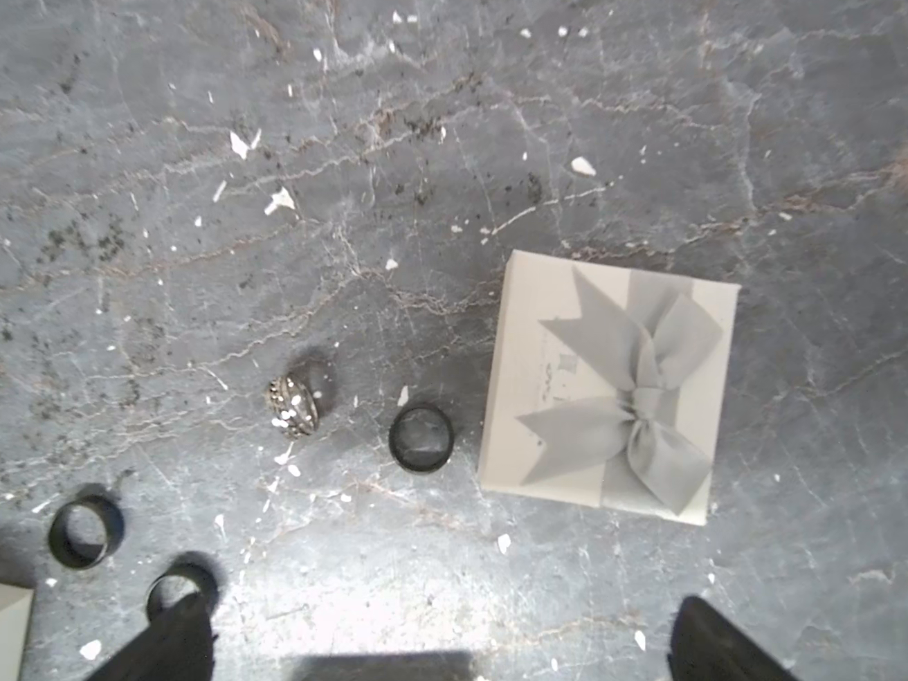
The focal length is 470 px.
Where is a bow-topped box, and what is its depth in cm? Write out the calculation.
Location: (607, 387)
Opposite edges: (491, 370), (721, 405)
Span in pixels = √((721 - 491)² + (405 - 370)²) = 233 px
Actual span ≈ 7.6 cm
Distance = focal length · actual span / span in pixels = 470 · 7.6 / 233 = 15.3 cm
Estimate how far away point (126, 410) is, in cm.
17.1
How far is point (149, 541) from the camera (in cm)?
17.1
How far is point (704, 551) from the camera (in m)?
0.169
